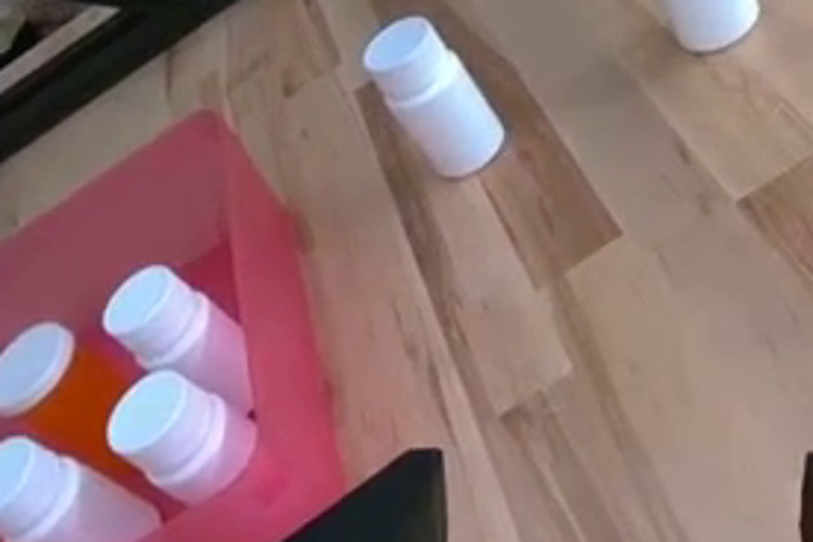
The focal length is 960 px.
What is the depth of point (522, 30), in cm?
52.9
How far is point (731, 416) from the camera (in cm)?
32.8
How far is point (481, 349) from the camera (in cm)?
40.0
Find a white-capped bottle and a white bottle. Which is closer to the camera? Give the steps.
White-capped bottle: at (434, 101), depth ≈ 43.8 cm
White bottle: at (69, 516), depth ≈ 37.6 cm
Depths: 37.6 < 43.8
Closer to the camera: white bottle
